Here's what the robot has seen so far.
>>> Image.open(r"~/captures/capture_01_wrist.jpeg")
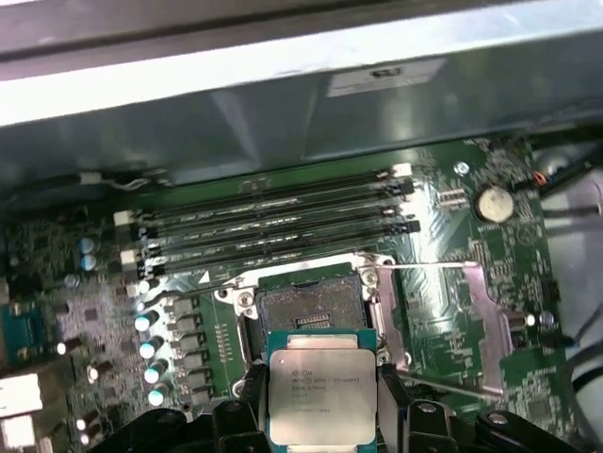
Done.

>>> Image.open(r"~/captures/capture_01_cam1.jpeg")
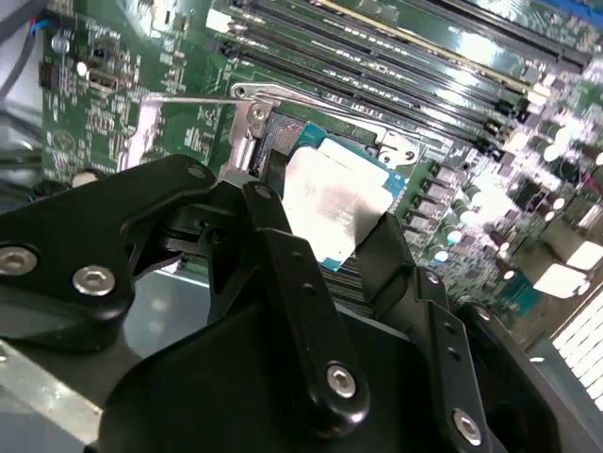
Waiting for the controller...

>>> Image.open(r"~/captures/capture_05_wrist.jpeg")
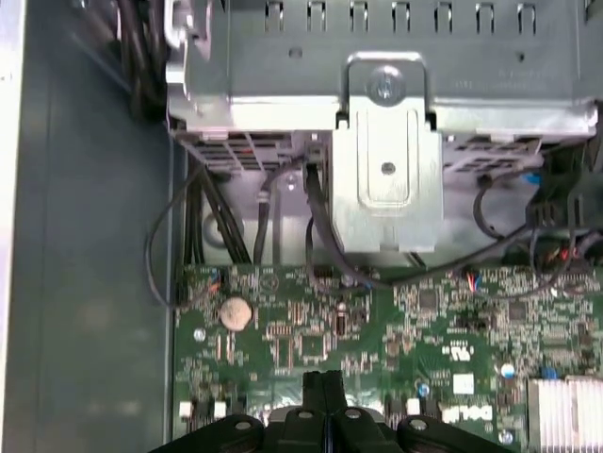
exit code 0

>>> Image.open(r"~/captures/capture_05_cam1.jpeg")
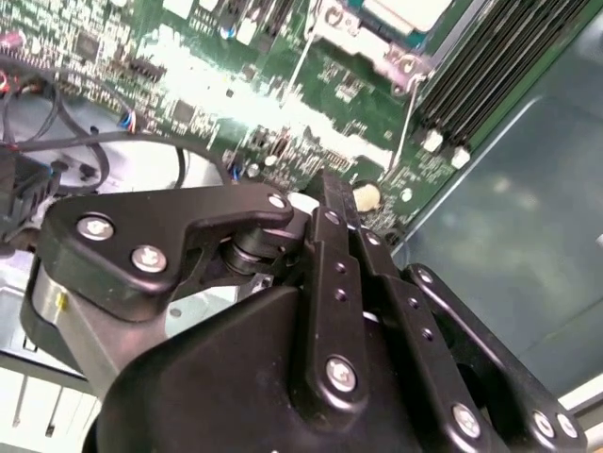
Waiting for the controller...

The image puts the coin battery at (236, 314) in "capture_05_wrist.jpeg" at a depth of 9.2 inches.
